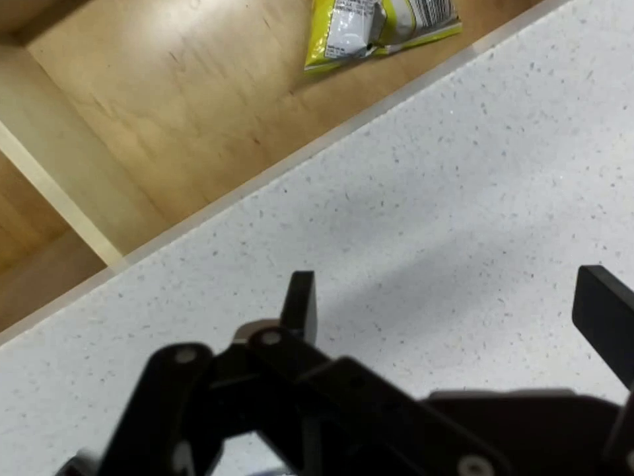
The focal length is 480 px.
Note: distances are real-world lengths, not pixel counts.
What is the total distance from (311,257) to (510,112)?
129 millimetres

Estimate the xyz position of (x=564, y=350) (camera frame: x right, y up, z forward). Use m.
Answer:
(0.160, -0.072, 0.302)

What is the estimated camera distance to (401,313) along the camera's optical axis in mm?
285

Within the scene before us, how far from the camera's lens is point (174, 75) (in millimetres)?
377

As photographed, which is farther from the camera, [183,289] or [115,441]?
[183,289]

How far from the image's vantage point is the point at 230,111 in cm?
38.8

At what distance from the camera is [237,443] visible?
316 millimetres

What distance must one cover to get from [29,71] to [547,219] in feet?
1.18

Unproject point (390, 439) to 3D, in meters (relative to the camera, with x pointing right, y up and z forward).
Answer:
(0.012, -0.032, 0.077)

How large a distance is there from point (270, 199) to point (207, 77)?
0.565 feet

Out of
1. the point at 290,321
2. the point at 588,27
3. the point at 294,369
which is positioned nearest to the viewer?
the point at 294,369

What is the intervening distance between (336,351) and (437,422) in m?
0.22

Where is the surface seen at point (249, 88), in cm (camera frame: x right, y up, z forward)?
(-5.2, 11.6, 38.1)

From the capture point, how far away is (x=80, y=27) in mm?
365

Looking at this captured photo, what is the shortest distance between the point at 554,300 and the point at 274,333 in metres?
0.23

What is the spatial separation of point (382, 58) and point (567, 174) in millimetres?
180

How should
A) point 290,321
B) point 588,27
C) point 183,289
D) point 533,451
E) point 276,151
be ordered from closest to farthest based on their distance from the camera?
1. point 533,451
2. point 290,321
3. point 588,27
4. point 183,289
5. point 276,151

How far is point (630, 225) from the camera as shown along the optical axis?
269 millimetres

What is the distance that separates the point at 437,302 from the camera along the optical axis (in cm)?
28.4

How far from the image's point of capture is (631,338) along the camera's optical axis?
123 millimetres

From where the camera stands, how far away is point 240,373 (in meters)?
0.11

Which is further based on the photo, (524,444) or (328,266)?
(328,266)

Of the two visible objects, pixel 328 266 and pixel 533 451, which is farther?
pixel 328 266
